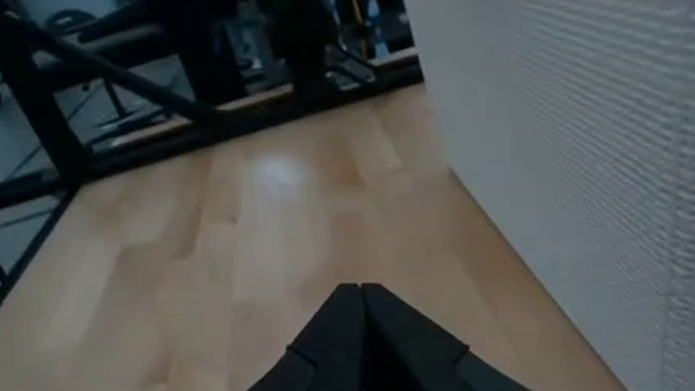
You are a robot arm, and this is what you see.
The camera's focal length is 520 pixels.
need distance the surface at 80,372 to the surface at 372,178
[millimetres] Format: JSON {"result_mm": 309}
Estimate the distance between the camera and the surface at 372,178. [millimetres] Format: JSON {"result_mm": 519}
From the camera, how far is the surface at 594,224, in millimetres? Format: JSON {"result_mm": 223}
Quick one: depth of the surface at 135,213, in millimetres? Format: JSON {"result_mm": 587}
